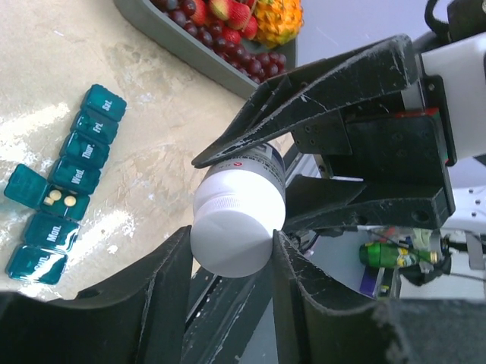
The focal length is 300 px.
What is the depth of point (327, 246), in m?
0.69
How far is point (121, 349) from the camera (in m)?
0.06
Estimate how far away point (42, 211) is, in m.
0.26
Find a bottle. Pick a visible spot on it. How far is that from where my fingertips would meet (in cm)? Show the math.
Where the fingertips would meet: pixel (231, 233), depth ≈ 14.8 cm
Bottle: pixel (240, 193), depth ≈ 13.7 cm
Forward = object depth − fingertip depth = 13.7 − 14.8 = -1.1 cm
Right of the fingertips ≈ 0.5 cm
Down from the fingertips ≈ -2.0 cm
Distance = √(forward² + right² + down²) = √((-1.1)² + 0.5² + (-2.0)²) = 2.3 cm
